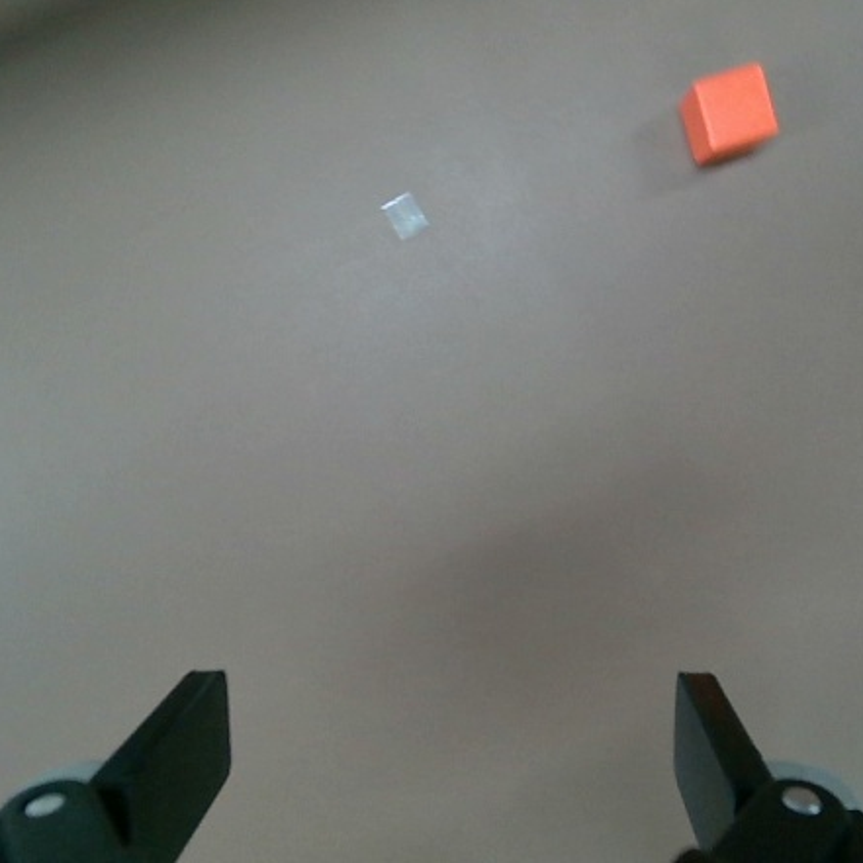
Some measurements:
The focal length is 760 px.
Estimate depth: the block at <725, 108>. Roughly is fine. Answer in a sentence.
The block at <725, 108> is at a depth of 522 mm.

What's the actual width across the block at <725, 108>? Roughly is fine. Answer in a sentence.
From the image, the width of the block at <725, 108> is estimated at 61 mm.

